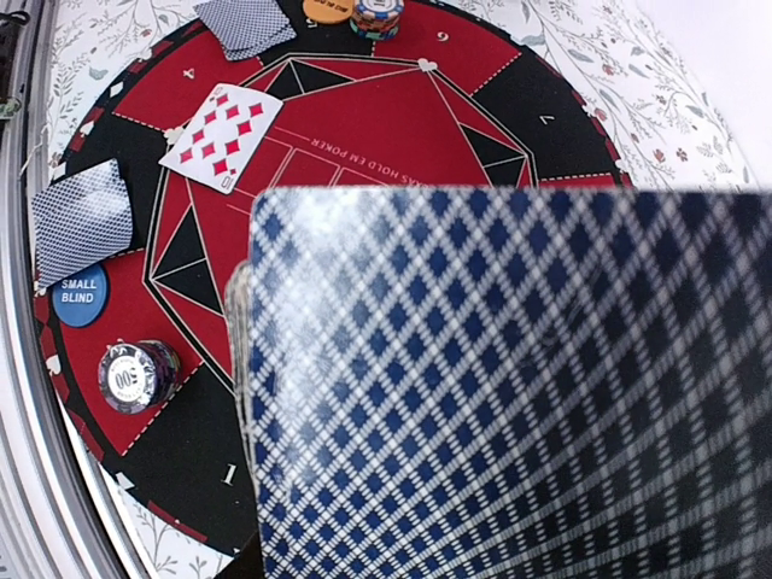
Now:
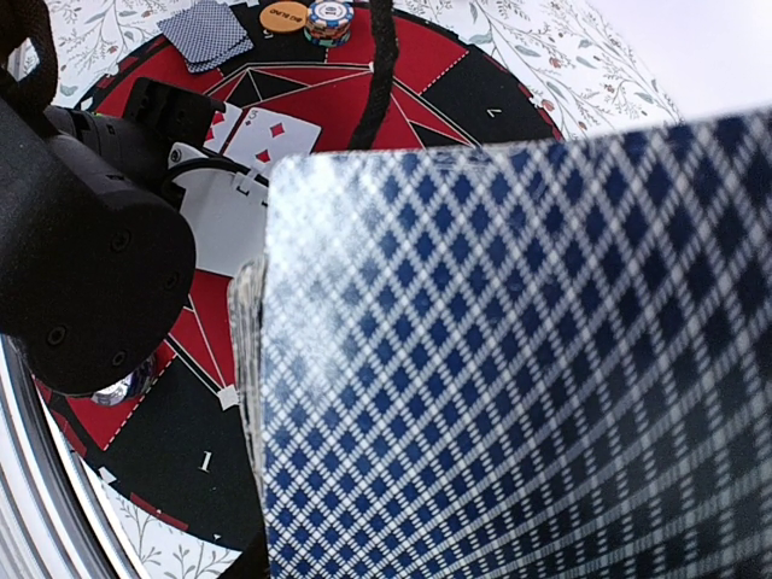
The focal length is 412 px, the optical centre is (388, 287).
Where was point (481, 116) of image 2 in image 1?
[534, 122]
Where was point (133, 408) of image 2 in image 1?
[155, 414]
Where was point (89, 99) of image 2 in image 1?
[120, 84]
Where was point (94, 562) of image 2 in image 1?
[107, 565]
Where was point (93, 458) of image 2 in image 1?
[111, 463]
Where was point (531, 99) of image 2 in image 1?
[584, 107]
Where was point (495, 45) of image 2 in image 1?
[547, 47]
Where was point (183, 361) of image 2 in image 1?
[210, 368]
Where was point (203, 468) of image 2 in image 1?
[226, 481]
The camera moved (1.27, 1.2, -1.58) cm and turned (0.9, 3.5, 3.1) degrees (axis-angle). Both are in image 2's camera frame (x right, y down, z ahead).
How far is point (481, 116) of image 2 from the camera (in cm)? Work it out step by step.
Same point in image 1: (534, 122)
Lens distortion: too large to triangulate
Depth ≈ 33.1 cm
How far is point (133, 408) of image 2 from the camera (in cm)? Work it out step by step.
Same point in image 1: (155, 414)
Lens distortion: too large to triangulate
Depth ≈ 22.6 cm
